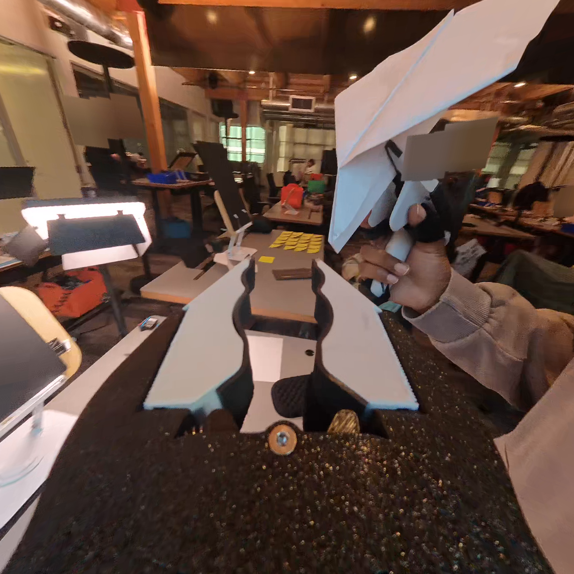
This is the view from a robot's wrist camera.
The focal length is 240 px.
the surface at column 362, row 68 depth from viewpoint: 307.2 centimeters.
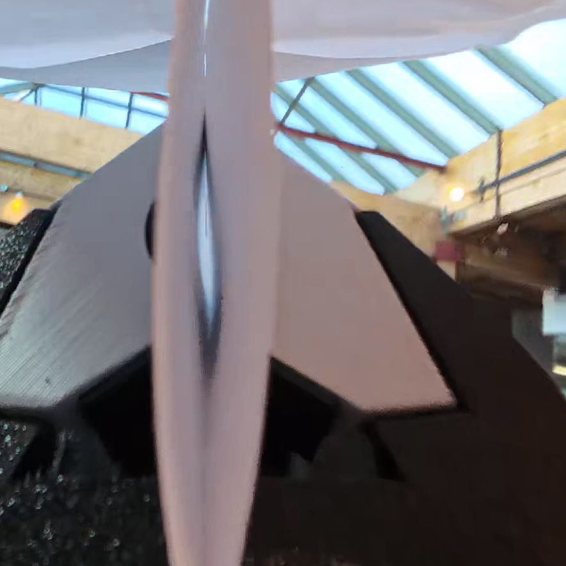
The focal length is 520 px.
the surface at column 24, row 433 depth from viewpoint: 6.3 centimeters.
